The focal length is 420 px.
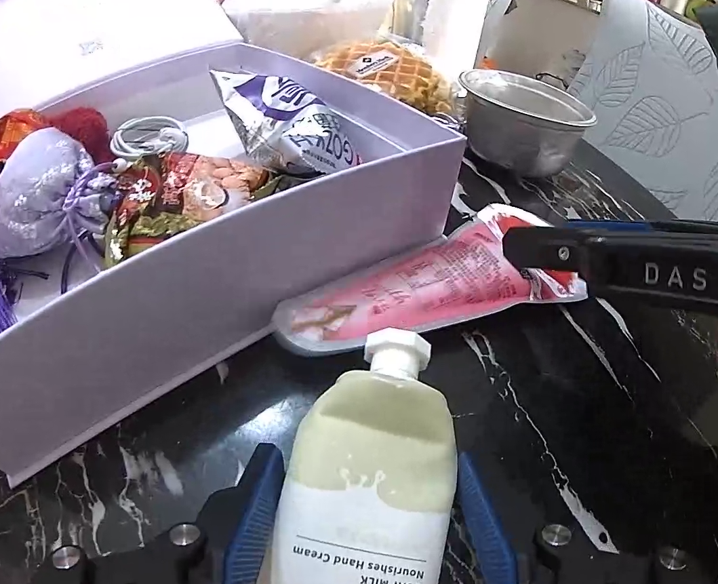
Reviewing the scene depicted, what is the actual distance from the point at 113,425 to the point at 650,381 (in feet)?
0.740

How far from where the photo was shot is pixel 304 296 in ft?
0.512

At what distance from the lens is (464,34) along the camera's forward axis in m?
0.323

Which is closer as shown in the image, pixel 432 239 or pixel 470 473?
pixel 470 473

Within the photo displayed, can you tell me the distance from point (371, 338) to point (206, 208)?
0.261ft

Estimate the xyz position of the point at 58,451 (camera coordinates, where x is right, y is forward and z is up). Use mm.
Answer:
(-108, 111, -52)

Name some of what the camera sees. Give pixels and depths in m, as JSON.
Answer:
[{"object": "black marble table", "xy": [605, 429], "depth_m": 0.137}, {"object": "purple-white pouch", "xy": [293, 117], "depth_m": 0.193}, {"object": "lilac sachet", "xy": [42, 199], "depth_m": 0.138}]

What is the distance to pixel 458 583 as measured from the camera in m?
0.099

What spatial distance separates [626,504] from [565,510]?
2.9cm

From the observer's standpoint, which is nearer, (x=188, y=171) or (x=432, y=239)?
(x=188, y=171)

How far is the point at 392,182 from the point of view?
5.95 inches

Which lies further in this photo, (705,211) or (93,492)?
(705,211)

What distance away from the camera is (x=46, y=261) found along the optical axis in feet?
0.572

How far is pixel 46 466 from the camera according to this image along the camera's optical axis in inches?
4.26

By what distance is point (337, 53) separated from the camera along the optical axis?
27.9 centimetres

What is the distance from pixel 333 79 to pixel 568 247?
15.6 centimetres

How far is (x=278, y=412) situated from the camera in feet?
0.444

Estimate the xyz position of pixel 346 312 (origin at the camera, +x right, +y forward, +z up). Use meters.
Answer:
(-0.004, 0.152, -0.007)
